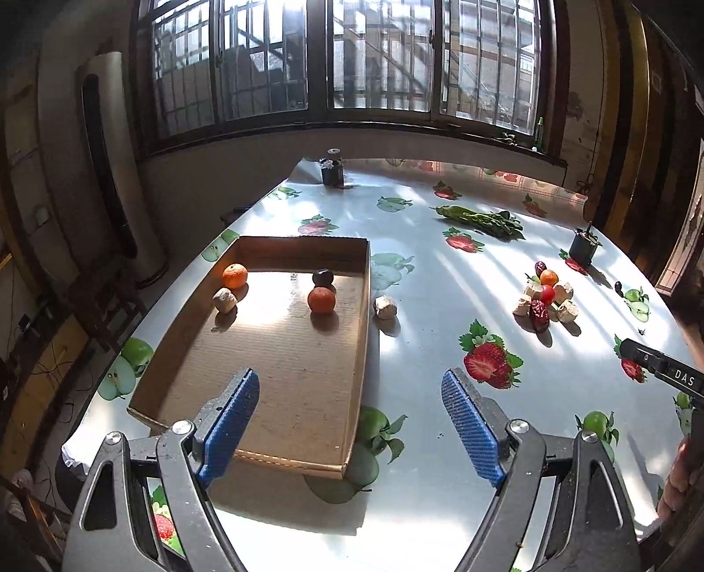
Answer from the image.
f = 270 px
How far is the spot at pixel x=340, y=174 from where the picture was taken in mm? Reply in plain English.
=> From where the picture was taken, the spot at pixel x=340, y=174 is about 665 mm away.
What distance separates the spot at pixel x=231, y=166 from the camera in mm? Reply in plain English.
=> The distance from the camera to the spot at pixel x=231, y=166 comes out to 1344 mm.
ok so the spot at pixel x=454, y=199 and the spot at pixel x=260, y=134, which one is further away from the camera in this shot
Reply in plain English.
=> Of the spot at pixel x=454, y=199 and the spot at pixel x=260, y=134, the more distant from the viewpoint is the spot at pixel x=260, y=134.
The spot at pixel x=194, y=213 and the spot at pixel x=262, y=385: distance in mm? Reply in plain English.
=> The 3D distance between the spot at pixel x=194, y=213 and the spot at pixel x=262, y=385 comes to 1788 mm.
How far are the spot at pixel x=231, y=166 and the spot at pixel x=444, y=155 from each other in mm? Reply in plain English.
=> Between the spot at pixel x=231, y=166 and the spot at pixel x=444, y=155, the distance is 1181 mm.
